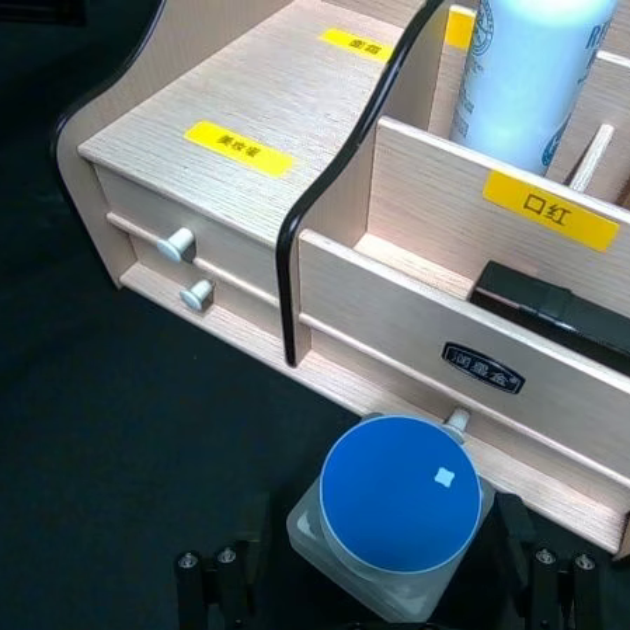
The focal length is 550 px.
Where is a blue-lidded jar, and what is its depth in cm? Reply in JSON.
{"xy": [394, 507], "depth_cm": 17.9}
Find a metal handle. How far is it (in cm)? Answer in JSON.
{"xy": [458, 421], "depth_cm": 23.0}
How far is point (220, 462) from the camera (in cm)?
23.9
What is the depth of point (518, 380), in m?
0.188
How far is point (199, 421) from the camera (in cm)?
25.0
